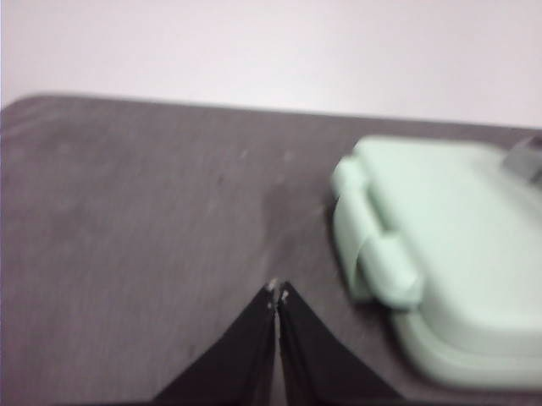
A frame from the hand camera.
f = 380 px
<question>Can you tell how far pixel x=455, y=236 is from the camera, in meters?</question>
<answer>The depth is 0.268 m.</answer>
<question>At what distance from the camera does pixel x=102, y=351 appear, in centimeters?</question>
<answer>Around 26.7 cm.</answer>
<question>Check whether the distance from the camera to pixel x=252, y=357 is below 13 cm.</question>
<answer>yes</answer>
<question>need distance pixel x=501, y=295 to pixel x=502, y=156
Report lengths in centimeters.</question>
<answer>Around 22.8 cm, point to point.</answer>
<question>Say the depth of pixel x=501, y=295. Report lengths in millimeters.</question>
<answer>The depth is 221 mm.</answer>
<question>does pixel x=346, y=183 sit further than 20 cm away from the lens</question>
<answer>yes</answer>
